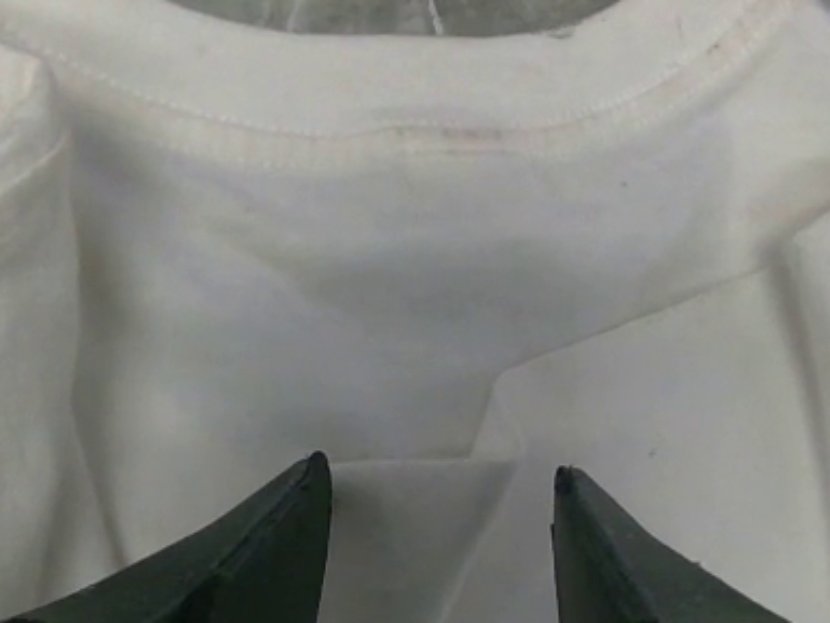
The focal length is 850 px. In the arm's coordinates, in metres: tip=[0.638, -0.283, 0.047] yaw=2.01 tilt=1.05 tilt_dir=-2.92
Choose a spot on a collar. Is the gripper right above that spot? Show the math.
Collar: at (434, 98)
Going straight down, the gripper lands at: (406, 483)
Offset right in the picture ≈ 0.003 m
Offset up in the picture ≈ 0.081 m
Picture right, in the arm's axes = (cos(yaw), sin(yaw)) = (cos(2.01), sin(2.01)) = (-0.425, 0.905)
Picture up, in the arm's axes = (-sin(yaw), cos(yaw)) = (-0.905, -0.425)
Move = offset right × picture right + offset up × picture up = 0.003 × (-0.425, 0.905) + 0.081 × (-0.905, -0.425) = (-0.075, -0.032) m
Target = tip + move = (0.638, -0.283) + (-0.075, -0.032) = (0.563, -0.315) m
Distance to move = √((-0.075)² + (-0.032)²) = 0.082 m
Lined up (within 0.02 m)? 0.082 ≥ 0.02, so no
